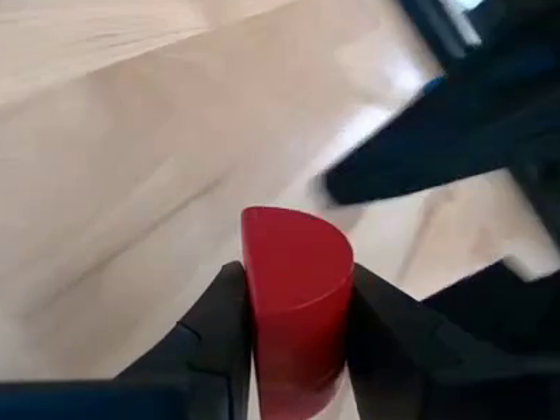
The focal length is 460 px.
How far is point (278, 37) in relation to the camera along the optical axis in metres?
0.30

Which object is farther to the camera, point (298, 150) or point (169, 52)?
point (298, 150)

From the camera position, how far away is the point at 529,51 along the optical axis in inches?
4.20

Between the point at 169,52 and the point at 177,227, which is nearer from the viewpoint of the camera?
the point at 177,227

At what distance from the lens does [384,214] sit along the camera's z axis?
0.31 m

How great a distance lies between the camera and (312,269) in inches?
3.37

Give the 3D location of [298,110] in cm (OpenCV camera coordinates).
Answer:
(1.1, -6.1, 28.2)

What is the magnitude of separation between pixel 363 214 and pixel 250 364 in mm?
212

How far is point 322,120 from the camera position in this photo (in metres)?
0.30

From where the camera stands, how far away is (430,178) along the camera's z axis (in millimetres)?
100

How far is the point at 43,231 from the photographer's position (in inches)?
5.82

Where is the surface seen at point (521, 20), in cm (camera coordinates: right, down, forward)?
(5.7, -4.5, 11.1)

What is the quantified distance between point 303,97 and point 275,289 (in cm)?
22.7

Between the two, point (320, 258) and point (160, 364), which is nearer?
point (160, 364)

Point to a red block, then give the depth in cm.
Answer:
[292, 310], 7.8 cm

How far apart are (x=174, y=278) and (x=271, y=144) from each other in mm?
103

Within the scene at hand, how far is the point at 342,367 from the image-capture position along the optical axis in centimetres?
9.0

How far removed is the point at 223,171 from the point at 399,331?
0.16m
